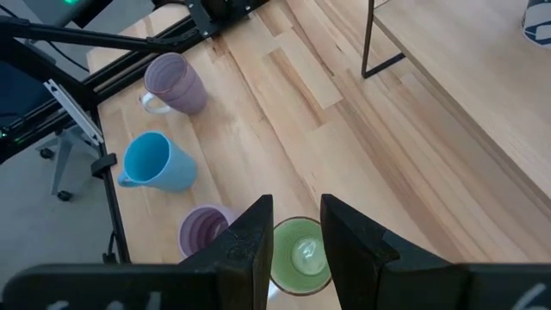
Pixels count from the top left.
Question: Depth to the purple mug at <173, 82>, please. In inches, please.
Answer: 20.0in

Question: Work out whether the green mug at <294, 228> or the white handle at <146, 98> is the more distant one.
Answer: the white handle

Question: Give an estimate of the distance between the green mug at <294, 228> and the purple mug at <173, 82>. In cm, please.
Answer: 34.4cm

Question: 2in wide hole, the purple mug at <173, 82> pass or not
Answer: no

